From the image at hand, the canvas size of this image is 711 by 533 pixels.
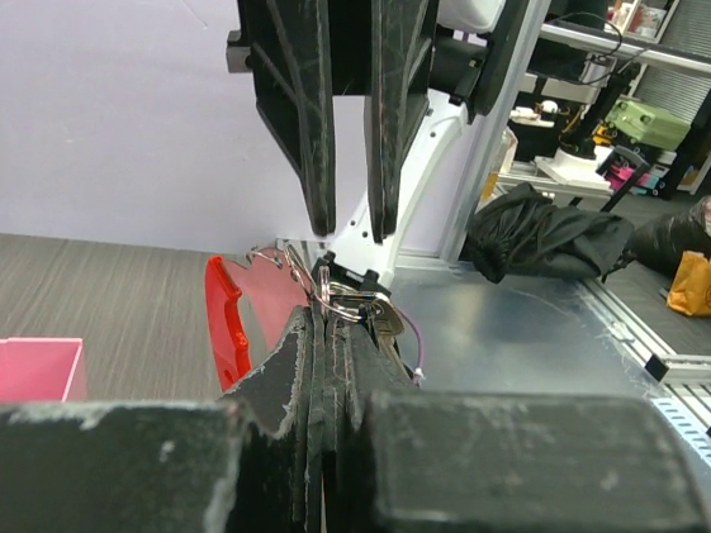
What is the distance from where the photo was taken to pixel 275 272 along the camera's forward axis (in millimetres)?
163

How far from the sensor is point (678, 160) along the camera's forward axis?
360.2cm

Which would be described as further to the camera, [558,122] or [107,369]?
[558,122]

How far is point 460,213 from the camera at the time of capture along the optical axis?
83.0 centimetres

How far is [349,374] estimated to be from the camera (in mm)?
94

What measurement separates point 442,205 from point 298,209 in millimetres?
245

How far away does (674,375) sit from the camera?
2.264ft

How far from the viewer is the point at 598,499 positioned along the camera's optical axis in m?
0.031

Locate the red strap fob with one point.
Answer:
[227,319]

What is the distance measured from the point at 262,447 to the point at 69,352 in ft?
1.519

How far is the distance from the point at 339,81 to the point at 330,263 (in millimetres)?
299

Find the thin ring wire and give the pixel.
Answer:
(323, 286)

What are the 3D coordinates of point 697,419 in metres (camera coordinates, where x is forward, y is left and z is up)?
(0.641, -0.433, -0.194)

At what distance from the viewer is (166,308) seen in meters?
0.608

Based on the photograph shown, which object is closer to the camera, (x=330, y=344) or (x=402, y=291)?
(x=330, y=344)

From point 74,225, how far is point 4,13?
0.918 ft

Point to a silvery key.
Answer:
(384, 319)

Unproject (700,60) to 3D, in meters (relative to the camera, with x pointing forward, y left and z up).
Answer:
(0.843, -0.580, 0.348)

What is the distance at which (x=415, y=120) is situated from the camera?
0.181 metres

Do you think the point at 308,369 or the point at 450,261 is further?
the point at 450,261
